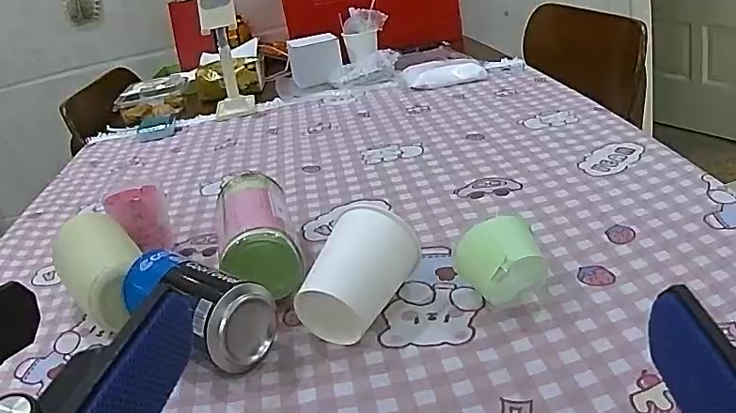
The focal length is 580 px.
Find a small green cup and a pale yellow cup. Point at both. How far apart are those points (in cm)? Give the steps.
Small green cup: at (502, 258), depth ≈ 38.5 cm
Pale yellow cup: at (95, 263), depth ≈ 39.7 cm
Difference in the image plane ≈ 31.1 cm
Depth difference = 39.7 - 38.5 = 1.2 cm
Distance = √(difference in the image plane² + depth difference²) = √(31.1² + 1.2²) = 31.1 cm
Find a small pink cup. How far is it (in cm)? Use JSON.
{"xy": [135, 212], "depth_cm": 50.3}
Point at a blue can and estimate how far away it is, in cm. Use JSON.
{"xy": [204, 306], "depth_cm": 34.6}
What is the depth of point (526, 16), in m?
1.641
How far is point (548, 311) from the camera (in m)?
0.397
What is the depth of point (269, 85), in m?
1.185
